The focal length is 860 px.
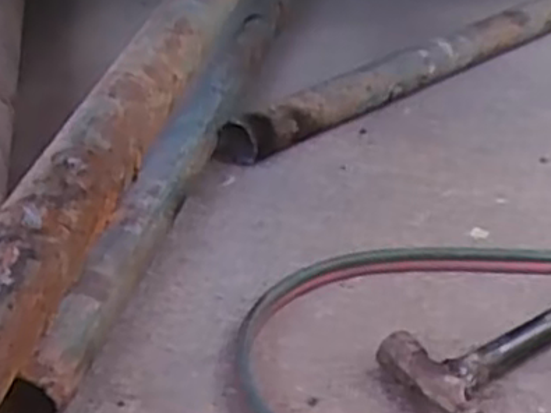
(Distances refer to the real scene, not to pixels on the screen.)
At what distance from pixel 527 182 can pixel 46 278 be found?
0.696 meters

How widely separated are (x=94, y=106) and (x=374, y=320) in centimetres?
34.3

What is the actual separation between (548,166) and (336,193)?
10.75 inches

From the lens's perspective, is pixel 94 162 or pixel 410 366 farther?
pixel 410 366

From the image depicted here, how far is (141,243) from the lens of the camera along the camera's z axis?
84.2cm

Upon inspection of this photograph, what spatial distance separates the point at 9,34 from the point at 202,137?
1.121 ft

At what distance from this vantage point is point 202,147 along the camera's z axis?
3.335 ft

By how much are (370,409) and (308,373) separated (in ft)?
0.212

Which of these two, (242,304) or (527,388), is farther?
(242,304)

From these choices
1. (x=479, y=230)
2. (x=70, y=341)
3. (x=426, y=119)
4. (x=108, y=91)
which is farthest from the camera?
(x=426, y=119)

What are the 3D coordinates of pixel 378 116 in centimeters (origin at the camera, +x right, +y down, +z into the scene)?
(13.8, -12.1, 116.4)

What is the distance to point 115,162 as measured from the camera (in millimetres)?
589

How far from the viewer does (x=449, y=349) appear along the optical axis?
0.789 metres

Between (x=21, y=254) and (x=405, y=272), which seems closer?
(x=21, y=254)

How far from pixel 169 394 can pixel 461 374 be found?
0.245 metres

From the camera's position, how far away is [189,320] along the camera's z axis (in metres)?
0.816

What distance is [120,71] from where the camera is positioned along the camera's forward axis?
660mm

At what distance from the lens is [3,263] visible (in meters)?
0.475

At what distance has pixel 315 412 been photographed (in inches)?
28.26

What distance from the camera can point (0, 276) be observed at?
46.7 centimetres

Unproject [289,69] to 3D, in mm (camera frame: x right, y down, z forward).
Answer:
(22, -218, 1375)

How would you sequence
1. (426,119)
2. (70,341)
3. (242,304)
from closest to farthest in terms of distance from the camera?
1. (70,341)
2. (242,304)
3. (426,119)

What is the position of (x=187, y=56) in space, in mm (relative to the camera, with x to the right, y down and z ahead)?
(-74, -126, 725)
